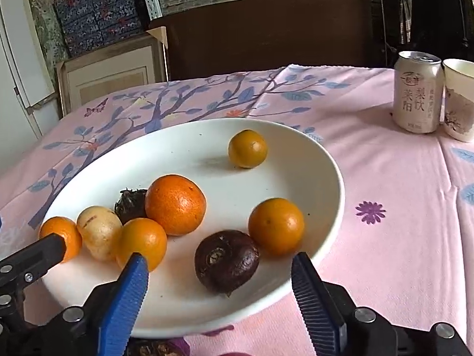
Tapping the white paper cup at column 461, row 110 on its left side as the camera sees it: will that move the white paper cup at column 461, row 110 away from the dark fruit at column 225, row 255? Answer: yes
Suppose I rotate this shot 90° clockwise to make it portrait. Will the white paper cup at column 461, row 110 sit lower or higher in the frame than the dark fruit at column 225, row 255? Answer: lower
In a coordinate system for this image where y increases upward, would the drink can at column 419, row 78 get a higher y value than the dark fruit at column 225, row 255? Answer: yes
